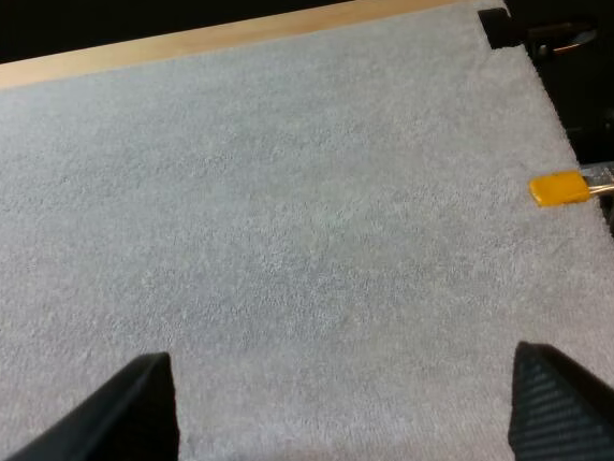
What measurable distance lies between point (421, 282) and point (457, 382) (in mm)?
76

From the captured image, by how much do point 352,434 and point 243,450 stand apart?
60mm

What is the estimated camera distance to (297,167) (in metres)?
0.520

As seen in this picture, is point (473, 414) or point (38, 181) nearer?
point (473, 414)

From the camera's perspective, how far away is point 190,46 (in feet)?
2.247

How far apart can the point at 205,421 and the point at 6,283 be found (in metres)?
0.200

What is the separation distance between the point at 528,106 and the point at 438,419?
29.0cm

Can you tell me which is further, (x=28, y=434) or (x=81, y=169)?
(x=81, y=169)

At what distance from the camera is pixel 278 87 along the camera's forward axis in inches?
23.73

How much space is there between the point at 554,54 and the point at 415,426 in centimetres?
42.0

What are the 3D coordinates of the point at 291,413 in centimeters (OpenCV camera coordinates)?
(-0.9, 10.3, 36.7)

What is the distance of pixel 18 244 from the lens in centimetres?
50.0

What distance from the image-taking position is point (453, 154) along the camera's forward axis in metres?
0.503

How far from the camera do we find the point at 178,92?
622 mm

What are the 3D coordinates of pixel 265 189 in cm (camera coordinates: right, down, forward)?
(-3.2, -3.2, 50.6)

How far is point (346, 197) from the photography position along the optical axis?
19.16 inches

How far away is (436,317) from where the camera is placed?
398 mm

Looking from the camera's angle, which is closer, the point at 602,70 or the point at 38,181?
the point at 38,181

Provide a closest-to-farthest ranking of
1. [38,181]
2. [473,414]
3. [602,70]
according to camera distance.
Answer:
[473,414], [38,181], [602,70]

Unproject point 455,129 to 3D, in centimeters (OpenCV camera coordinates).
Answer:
(11.8, -8.0, 52.4)

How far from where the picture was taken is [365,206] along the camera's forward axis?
477 millimetres

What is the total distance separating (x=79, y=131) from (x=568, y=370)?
1.863ft

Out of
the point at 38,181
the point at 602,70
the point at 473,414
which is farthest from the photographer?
the point at 602,70
